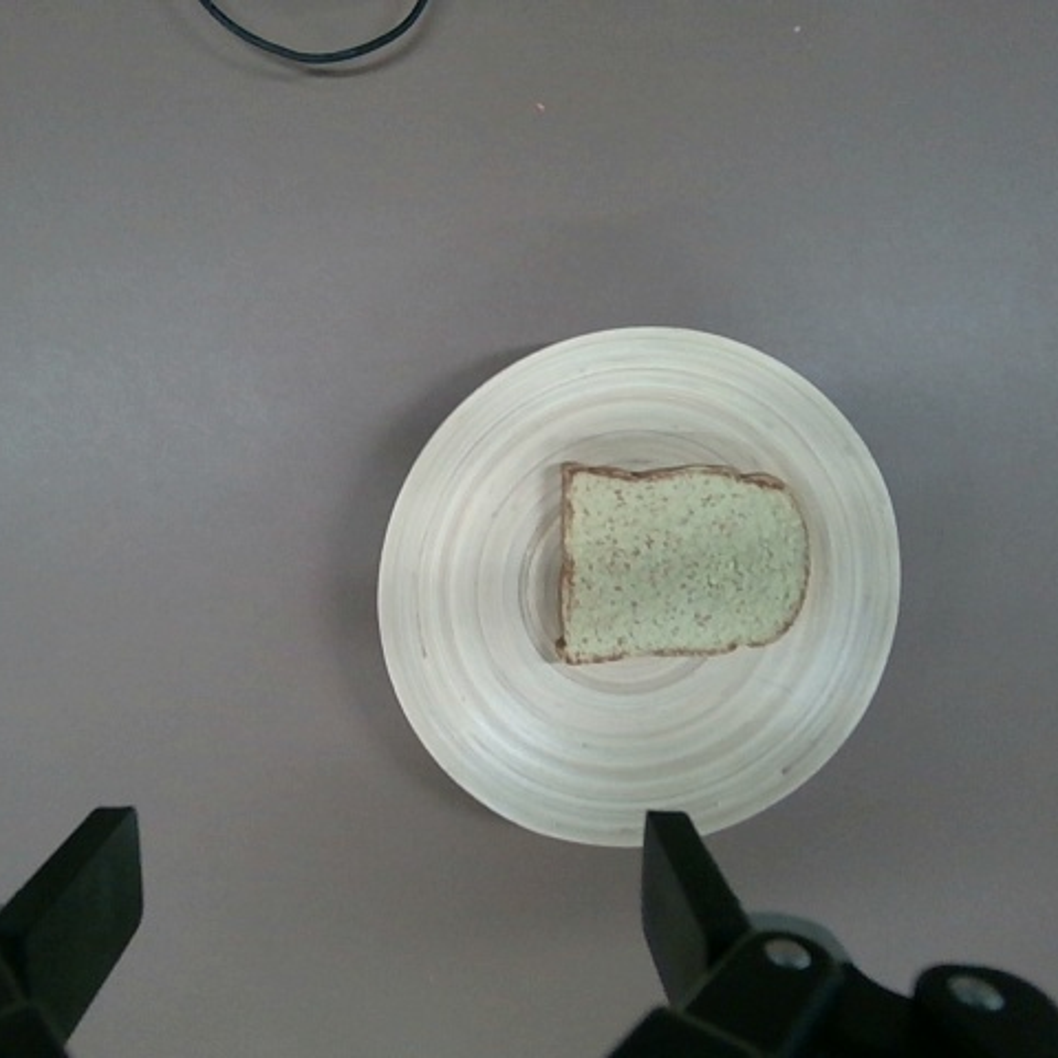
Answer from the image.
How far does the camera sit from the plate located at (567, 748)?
The depth is 0.520 meters.
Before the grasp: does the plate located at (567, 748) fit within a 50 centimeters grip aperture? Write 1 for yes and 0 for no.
1
